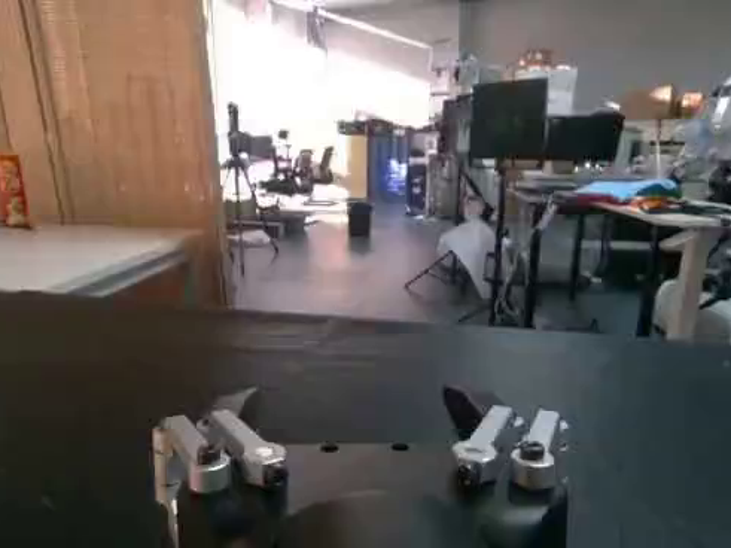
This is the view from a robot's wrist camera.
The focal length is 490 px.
**Question:** Tell me: the spot at pixel x=215, y=236 or the spot at pixel x=67, y=435, which is nearer the camera?
**Answer:** the spot at pixel x=67, y=435

**Question:** If you measured from the camera, would the spot at pixel x=710, y=118 or the spot at pixel x=621, y=23 be closer?
**Answer:** the spot at pixel x=710, y=118

**Question:** Measure the table located at x=32, y=373 to the spot at pixel x=116, y=164, straight line. A rough figure will do.
**Answer:** ~1.1 m

